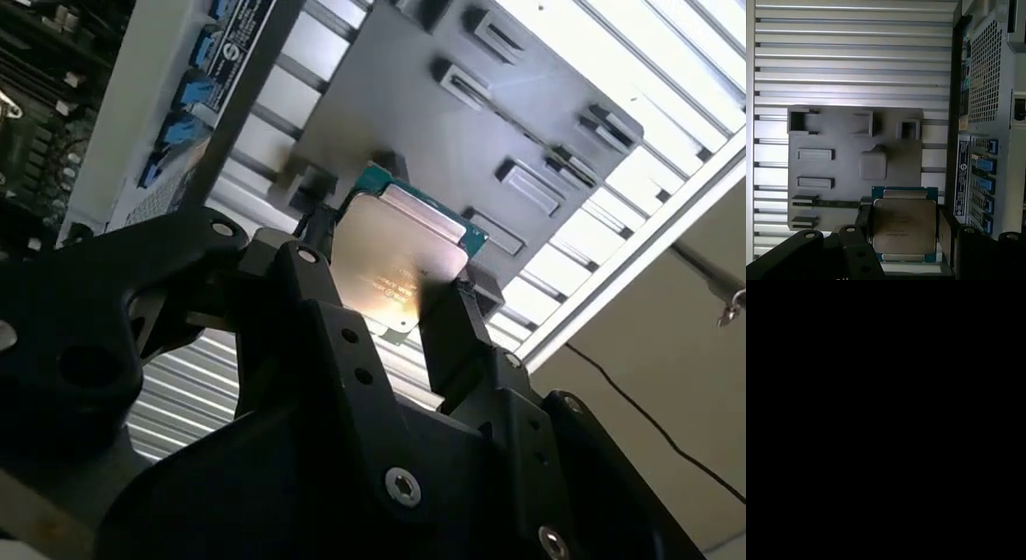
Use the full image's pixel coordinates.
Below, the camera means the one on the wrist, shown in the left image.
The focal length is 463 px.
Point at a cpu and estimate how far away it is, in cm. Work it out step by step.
Location: (401, 263)
Endpoints: (336, 218), (436, 281)
Apparent span = sqrt((436 - 336)**2 + (281 - 218)**2) = 118 px
Actual span ~ 3.6 cm
Depth = focal length * actual span / apparent span = 463 * 3.6 / 118 = 14.1 cm
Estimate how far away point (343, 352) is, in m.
0.081
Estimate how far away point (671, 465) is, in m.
1.864
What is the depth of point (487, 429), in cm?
9.6
